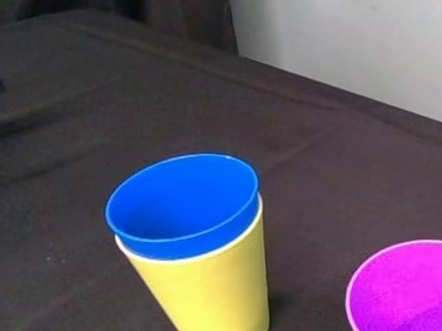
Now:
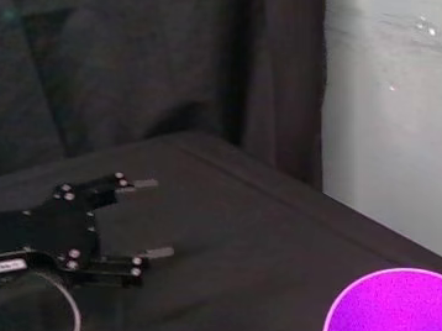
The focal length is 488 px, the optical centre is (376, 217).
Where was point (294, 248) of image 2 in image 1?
[188, 101]
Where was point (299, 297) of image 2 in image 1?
[189, 141]
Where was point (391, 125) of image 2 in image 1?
out of view
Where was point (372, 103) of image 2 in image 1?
out of view
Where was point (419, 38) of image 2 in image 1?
out of view
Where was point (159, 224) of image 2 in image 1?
[32, 93]
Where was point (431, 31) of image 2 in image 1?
out of view
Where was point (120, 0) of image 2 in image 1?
out of view
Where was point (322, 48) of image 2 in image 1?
out of view
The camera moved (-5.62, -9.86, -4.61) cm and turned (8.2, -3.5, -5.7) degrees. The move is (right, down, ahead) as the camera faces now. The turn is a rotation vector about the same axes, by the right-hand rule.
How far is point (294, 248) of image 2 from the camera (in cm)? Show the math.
Same point in image 1: (188, 101)
Lens distortion: small
Without the rotation = (188, 101) rotated by (-8.2, 3.5, 5.7) degrees = (234, 159)
Parallax in y = 159 − 248 = -89 px
Pixels from centre = 159 − 217 = -58 px
Depth = (focal length × move down − pixels from centre × move ahead) ÷ parallax = (488 × (-9.86) − (-58) × (-4.61)) ÷ (-89) = (-4811.68 − 267.38) ÷ (-89) = -5079.06 ÷ (-89) = 57.1 cm
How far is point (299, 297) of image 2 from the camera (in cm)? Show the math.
Same point in image 1: (189, 141)
Lens distortion: small
Without the rotation = (189, 141) rotated by (-8.2, 3.5, 5.7) degrees = (230, 196)
Parallax in y = 196 − 297 = -101 px
Pixels from centre = 196 − 217 = -21 px
Depth = (focal length × move down − pixels from centre × move ahead) ÷ parallax = (488 × (-9.86) − (-21) × (-4.61)) ÷ (-101) = (-4811.68 − 96.81) ÷ (-101) = -4908.49 ÷ (-101) = 48.6 cm
